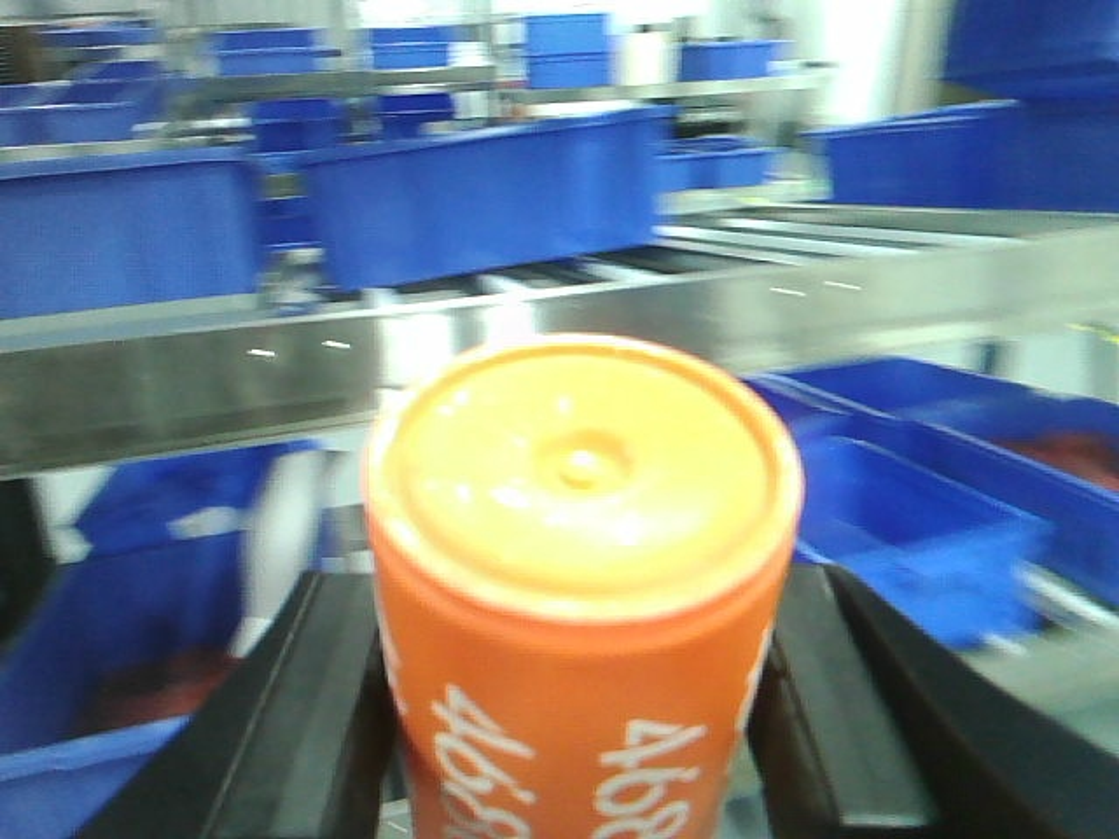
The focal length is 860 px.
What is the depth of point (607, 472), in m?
0.09
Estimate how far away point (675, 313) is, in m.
0.83
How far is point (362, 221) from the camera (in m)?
1.01
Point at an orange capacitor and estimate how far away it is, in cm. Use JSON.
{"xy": [581, 526], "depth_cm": 8.2}
